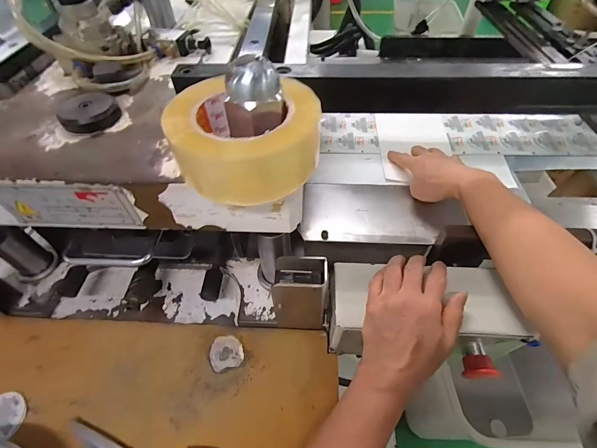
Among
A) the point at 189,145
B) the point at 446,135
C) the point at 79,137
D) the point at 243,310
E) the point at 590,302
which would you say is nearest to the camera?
the point at 189,145

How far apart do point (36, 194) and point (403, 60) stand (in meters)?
0.812

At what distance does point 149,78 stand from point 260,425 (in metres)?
0.450

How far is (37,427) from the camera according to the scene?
362 mm

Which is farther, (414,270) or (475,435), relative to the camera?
(475,435)

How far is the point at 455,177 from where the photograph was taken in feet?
1.238

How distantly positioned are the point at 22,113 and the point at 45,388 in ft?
1.092

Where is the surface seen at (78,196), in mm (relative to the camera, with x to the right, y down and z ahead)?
(-206, -26, 288)

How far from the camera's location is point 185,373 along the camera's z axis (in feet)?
1.314

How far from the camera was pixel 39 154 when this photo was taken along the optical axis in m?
0.292

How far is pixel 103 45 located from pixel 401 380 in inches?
19.94

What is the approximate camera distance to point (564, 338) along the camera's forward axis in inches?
10.49

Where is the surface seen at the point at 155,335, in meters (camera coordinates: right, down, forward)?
(-0.203, 0.158, 0.435)

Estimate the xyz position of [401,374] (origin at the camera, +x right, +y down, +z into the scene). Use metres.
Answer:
(0.097, 0.141, 0.288)

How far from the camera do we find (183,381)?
15.52 inches

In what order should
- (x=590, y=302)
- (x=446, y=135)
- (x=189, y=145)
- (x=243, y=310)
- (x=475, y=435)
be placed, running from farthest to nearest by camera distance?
(x=475, y=435) → (x=446, y=135) → (x=243, y=310) → (x=590, y=302) → (x=189, y=145)

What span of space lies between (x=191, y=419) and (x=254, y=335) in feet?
0.389

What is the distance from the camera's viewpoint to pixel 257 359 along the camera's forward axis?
0.410m

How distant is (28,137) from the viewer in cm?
31.3

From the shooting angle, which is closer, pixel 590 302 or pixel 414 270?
pixel 590 302

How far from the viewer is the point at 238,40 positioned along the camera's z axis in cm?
45.6

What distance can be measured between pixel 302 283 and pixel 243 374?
0.554 ft

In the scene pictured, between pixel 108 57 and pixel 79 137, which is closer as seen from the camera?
pixel 79 137
